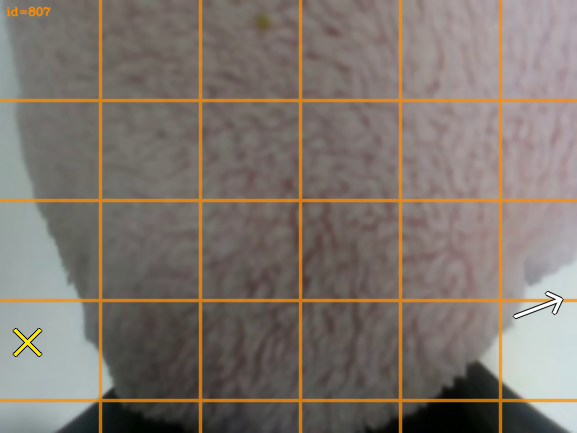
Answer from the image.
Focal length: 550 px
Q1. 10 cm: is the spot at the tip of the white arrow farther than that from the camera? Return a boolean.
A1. True

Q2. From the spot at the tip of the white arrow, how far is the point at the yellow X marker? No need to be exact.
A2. 24 cm.

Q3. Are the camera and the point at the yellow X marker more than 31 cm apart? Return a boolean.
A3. False

